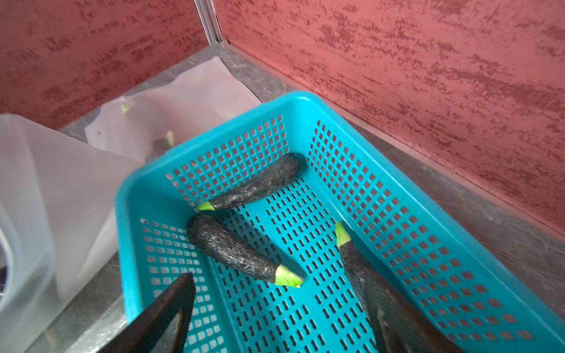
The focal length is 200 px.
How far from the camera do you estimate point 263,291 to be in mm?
247

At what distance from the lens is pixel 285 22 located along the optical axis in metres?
0.40

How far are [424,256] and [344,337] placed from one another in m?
0.12

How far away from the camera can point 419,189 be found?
18.3 cm

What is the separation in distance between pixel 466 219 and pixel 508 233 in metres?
0.04

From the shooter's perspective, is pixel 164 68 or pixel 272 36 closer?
pixel 272 36

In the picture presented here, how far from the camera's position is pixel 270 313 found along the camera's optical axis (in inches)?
9.29

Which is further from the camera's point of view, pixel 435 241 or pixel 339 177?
pixel 339 177

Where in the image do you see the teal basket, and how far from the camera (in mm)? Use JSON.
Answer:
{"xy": [428, 214], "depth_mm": 173}

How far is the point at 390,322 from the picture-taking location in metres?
0.07

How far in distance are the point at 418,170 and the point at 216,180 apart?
311 mm

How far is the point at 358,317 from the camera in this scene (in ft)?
0.73

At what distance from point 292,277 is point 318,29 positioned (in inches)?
14.77

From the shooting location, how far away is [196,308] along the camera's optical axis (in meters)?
0.21

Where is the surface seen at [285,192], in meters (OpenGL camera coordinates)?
(0.010, -0.029, -0.311)

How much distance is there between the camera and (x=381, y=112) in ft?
1.17

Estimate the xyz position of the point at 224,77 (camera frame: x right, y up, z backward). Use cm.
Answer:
(-13.0, 21.4, -47.7)

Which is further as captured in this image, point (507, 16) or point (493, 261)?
point (507, 16)
